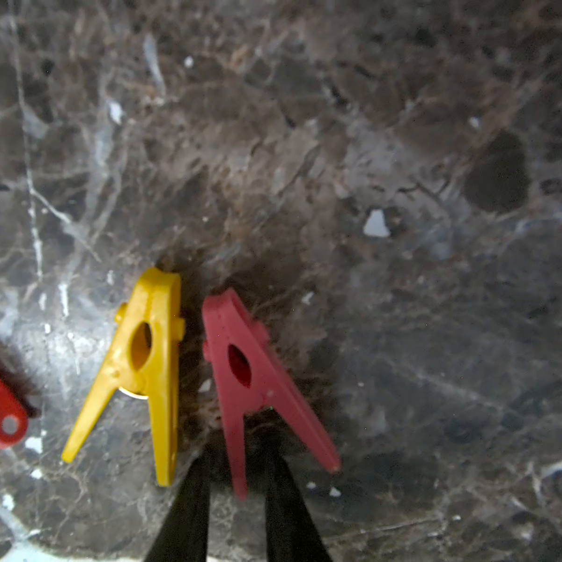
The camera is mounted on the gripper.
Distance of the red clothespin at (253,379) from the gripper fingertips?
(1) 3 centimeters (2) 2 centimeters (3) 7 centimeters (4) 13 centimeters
1
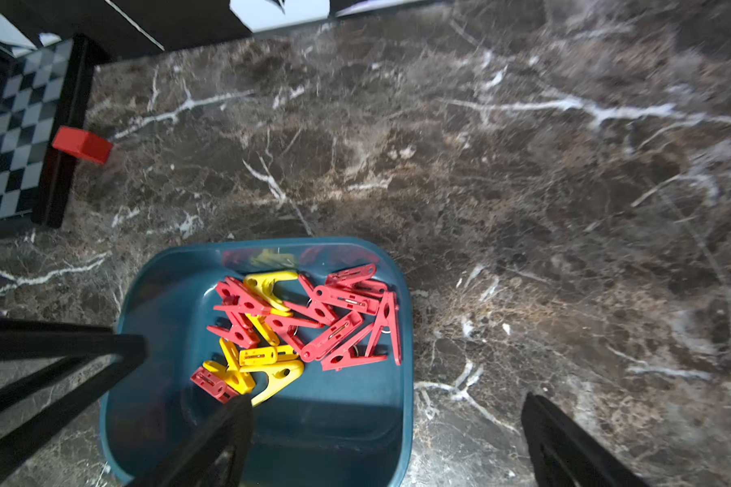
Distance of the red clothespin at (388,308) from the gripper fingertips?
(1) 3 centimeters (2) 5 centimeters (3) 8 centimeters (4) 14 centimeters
4
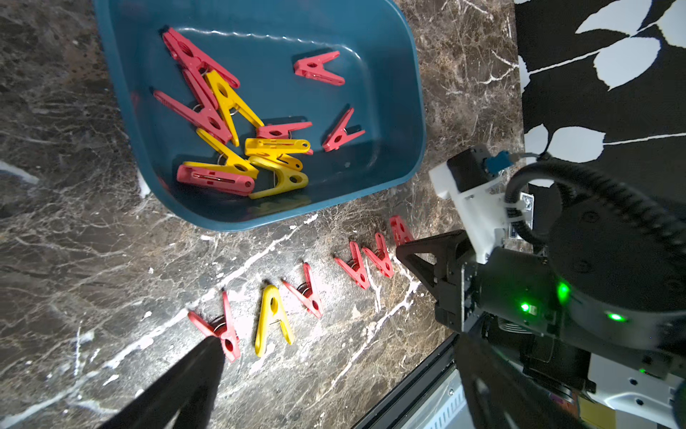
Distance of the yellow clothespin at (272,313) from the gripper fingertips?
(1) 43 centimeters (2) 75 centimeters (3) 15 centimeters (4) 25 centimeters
3
